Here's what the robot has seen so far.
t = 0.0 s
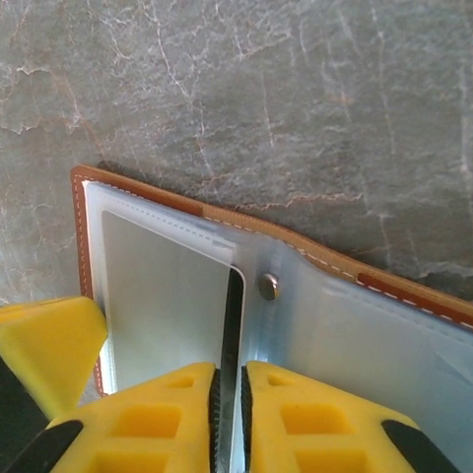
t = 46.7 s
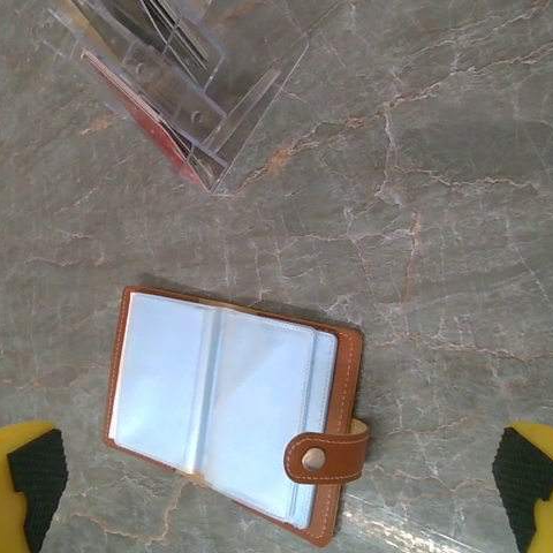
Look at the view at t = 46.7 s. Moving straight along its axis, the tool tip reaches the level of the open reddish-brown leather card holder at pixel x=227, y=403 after 11.8 centimetres.
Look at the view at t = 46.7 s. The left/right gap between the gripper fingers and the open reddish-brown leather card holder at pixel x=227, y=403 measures 2.7 centimetres to the left.
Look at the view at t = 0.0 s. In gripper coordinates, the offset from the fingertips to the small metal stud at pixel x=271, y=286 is 0.8 centimetres to the right, 2.7 centimetres up and 0.1 centimetres back.
